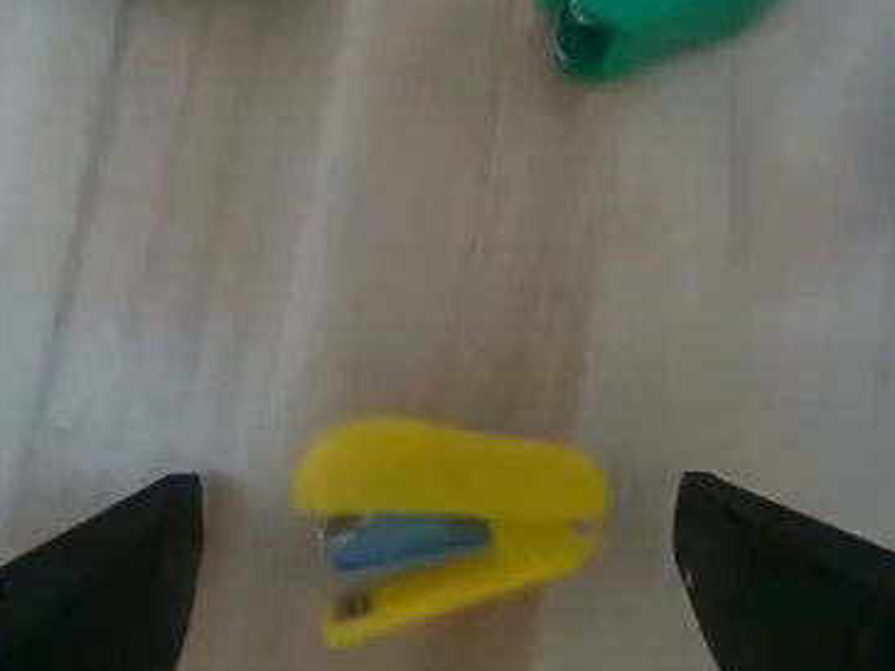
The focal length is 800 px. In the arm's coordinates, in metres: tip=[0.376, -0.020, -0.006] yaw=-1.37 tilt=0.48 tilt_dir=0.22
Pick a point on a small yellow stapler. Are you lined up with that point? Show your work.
Small yellow stapler: at (446, 529)
Where the gripper would land: (445, 507)
Offset right in the image ≈ 0.000 m
Offset up in the image ≈ -0.002 m
Image right, in the arm's axes = (cos(yaw), sin(yaw)) = (cos(-1.37), sin(-1.37)) = (0.199, -0.980)
Image up, in the arm's axes = (-sin(yaw), cos(yaw)) = (0.980, 0.199)
Move = offset right × image right + offset up × image up = 0.000 × (0.199, -0.980) + (-0.002) × (0.980, 0.199) = (-0.002, 0.000) m
New position = tip + move = (0.376, -0.020) + (-0.002, 0.000) = (0.374, -0.020) m
Length of the move = √((-0.002)² + 0.000²) = 0.002 m
Lined up (within 0.02 m)? 0.002 < 0.02, so yes
